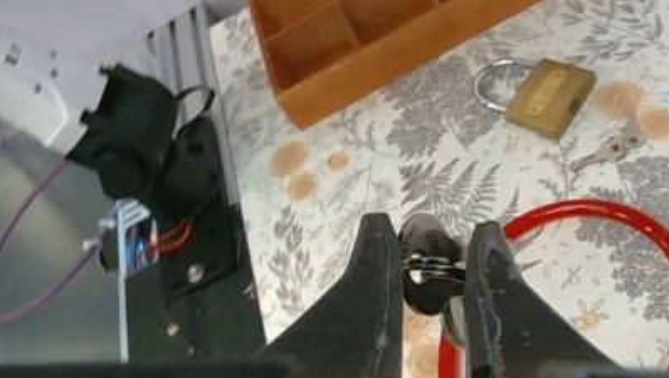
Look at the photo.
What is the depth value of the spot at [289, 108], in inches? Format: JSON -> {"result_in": 26.7}
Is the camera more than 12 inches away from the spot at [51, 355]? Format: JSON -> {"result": true}
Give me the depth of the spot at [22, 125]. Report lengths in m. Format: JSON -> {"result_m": 0.585}
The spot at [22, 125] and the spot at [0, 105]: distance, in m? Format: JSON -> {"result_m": 0.022}
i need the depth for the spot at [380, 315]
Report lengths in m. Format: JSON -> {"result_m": 0.094}
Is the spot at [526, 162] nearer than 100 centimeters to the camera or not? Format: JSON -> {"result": true}
